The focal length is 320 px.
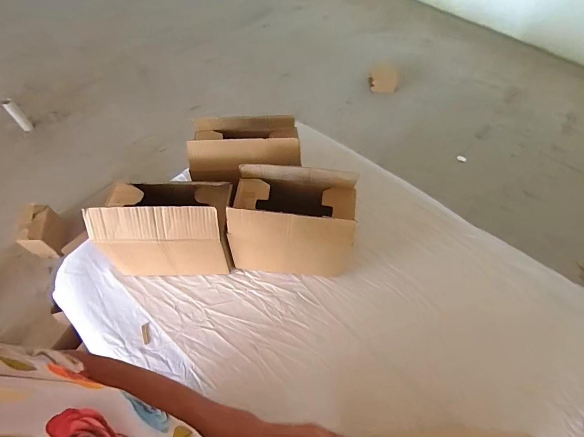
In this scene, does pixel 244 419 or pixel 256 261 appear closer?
pixel 244 419

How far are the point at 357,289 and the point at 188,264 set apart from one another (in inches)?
14.39

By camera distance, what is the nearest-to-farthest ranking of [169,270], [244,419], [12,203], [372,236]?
1. [244,419]
2. [169,270]
3. [372,236]
4. [12,203]

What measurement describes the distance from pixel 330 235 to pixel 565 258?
180.1cm

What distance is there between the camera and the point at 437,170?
1.926 metres

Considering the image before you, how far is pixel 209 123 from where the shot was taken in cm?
71.2

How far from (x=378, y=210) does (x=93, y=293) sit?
66.9cm

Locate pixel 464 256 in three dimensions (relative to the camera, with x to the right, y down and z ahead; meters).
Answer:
(0.401, 0.089, 0.751)

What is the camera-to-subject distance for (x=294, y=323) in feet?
2.167

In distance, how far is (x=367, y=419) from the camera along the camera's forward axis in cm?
55.9

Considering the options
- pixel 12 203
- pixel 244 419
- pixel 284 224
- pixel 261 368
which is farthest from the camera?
pixel 12 203

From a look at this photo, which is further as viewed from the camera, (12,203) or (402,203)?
(12,203)

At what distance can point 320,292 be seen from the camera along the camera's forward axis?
0.702 metres

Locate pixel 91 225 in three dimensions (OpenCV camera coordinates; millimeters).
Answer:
(-344, 12, 553)

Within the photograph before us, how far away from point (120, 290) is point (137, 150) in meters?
1.371

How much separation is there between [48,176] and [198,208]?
176.7 cm

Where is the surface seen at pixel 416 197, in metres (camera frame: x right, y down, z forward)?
(0.310, -0.052, 0.799)

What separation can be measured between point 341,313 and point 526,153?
2007mm

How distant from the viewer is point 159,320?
653mm

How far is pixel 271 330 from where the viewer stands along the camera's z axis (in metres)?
0.648

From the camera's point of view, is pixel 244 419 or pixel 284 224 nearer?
pixel 244 419

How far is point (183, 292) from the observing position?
689 mm

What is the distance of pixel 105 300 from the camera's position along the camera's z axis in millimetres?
686
